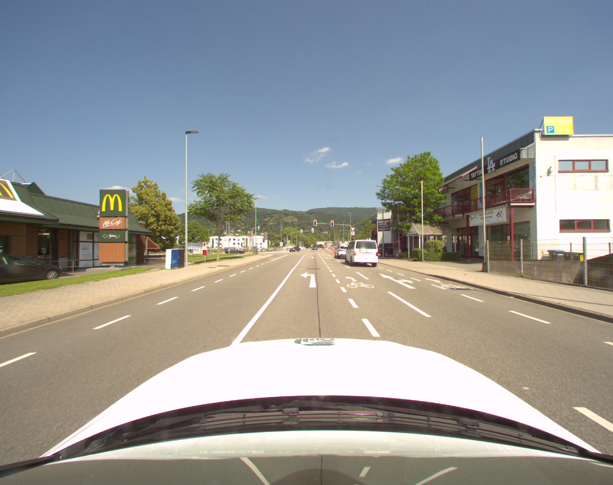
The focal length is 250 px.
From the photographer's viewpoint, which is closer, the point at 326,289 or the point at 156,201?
the point at 326,289

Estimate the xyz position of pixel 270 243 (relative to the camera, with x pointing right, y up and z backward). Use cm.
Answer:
(-999, -18, -6921)

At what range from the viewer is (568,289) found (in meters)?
7.83

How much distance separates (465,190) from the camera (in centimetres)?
2653

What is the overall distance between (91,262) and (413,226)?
27.4 m

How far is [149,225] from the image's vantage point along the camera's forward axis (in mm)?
38555

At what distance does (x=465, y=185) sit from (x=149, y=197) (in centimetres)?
4226

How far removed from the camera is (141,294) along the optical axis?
838 centimetres

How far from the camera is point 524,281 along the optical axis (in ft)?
31.5

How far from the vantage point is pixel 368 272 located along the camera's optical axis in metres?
13.8

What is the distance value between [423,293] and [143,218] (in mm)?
41512

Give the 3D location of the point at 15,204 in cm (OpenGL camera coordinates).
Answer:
(-1531, 199, -1339)

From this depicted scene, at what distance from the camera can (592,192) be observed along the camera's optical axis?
16275 mm

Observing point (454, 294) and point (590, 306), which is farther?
point (454, 294)

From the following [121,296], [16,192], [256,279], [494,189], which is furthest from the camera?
[494,189]

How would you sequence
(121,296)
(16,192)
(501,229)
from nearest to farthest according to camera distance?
(121,296) → (16,192) → (501,229)

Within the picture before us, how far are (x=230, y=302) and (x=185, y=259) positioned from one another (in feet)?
38.2

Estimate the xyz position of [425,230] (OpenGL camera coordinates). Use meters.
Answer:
(11.17, 1.11, -23.20)

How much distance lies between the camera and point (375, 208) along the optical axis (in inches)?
1689

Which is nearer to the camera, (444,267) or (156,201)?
(444,267)

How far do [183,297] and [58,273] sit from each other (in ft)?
38.8

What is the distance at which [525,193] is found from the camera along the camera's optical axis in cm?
1695

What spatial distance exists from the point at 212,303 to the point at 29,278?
12892 mm
